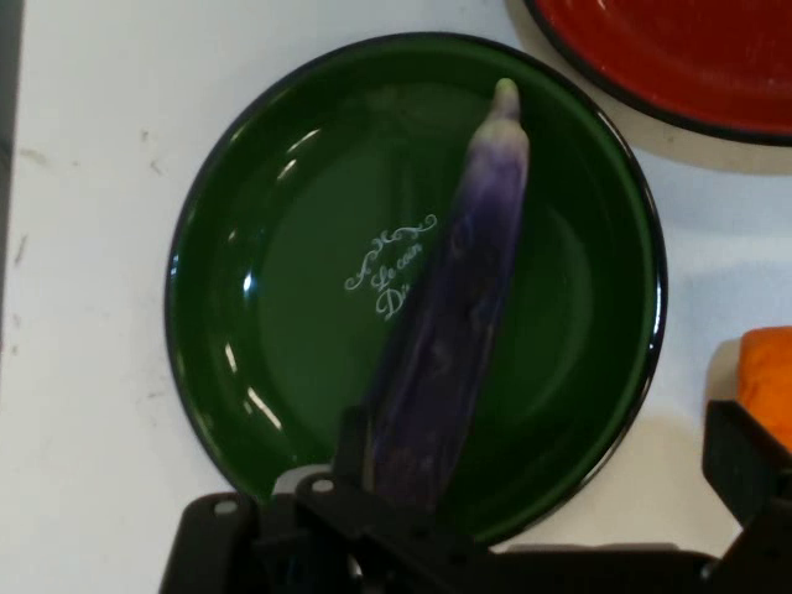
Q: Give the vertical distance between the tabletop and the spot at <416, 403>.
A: Its height is 4.9 cm.
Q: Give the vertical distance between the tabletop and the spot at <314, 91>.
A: Its height is 2.4 cm.
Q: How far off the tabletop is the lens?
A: It's 32.8 cm up.
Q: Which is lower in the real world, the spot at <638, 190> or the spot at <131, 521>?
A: The spot at <131, 521> is lower.
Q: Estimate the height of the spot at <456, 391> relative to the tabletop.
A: Its height is 4.1 cm.
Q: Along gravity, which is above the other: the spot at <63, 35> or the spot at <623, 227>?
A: The spot at <623, 227> is higher.
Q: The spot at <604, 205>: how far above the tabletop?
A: Its height is 1.9 cm.
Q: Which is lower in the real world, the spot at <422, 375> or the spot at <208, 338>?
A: It's the spot at <208, 338>.
